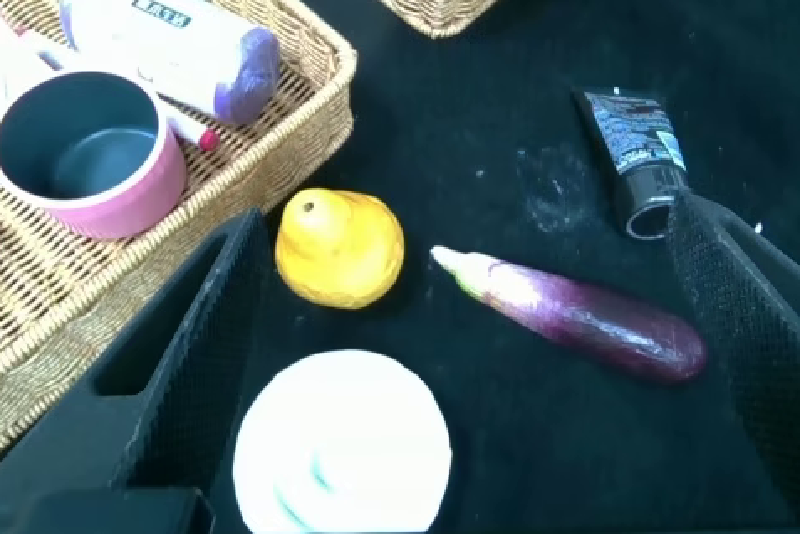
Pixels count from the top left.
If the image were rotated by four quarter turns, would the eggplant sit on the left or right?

Right

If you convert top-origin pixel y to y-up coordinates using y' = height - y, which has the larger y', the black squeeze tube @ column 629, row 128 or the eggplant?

The black squeeze tube

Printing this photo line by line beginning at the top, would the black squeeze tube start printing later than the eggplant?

No

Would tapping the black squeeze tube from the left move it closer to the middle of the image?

No

